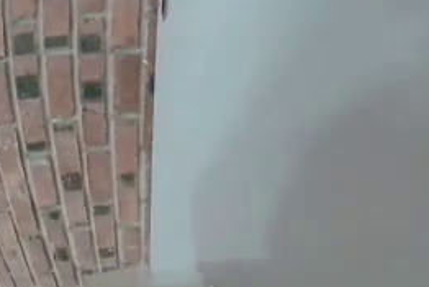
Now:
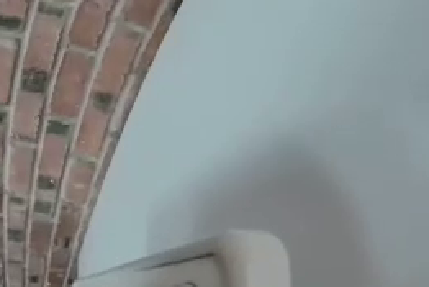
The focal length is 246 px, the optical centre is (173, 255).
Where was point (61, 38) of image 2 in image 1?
[79, 145]
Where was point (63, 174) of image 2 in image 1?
[117, 242]
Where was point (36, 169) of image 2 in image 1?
[96, 245]
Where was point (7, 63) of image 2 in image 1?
[47, 175]
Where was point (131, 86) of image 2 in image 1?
[144, 160]
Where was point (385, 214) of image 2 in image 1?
[279, 236]
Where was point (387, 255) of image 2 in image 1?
[285, 264]
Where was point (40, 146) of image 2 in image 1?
[93, 227]
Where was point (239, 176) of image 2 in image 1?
[214, 225]
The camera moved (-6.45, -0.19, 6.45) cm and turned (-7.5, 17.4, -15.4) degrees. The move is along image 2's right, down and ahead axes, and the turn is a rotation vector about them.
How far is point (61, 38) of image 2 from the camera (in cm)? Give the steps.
In image 1: (79, 145)
Lens distortion: too large to triangulate
Depth ~ 27.4 cm
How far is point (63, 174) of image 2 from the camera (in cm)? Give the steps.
In image 1: (117, 242)
Lens distortion: too large to triangulate
Depth ~ 45.3 cm
